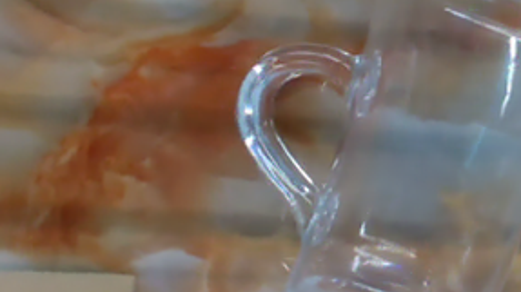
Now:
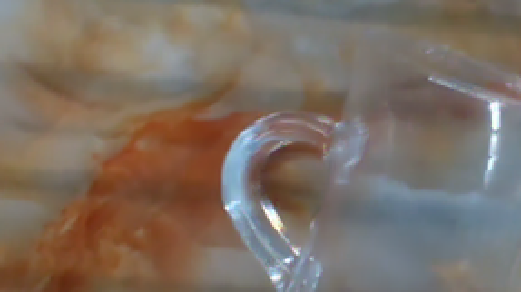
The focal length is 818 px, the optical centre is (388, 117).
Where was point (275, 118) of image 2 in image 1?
[290, 49]
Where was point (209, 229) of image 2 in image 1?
[220, 159]
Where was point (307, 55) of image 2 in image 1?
out of view
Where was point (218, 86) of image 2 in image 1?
[224, 12]
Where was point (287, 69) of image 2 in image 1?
out of view
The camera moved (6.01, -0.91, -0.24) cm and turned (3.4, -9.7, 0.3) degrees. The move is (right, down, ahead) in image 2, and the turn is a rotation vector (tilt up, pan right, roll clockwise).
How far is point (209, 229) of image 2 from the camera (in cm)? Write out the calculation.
In image 1: (220, 159)
Lens distortion: small
Without the rotation = (220, 159) rotated by (-3.4, 9.7, -0.3) degrees = (361, 207)
Parallax in x = 361 − 209 = 152 px
Pixels from centre = 361 − 388 = -27 px
Depth = (focal length × move right − pixels from centre × move ahead) ÷ parallax = (818 × 6.01 − (-27) × (-0.24)) ÷ 152 = (4916.18 − 6.48) ÷ 152 = 4909.7 ÷ 152 = 32.3 cm
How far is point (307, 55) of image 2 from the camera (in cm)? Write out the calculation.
In image 1: out of view, so can't triangulate
Depth ≈ 33.7 cm
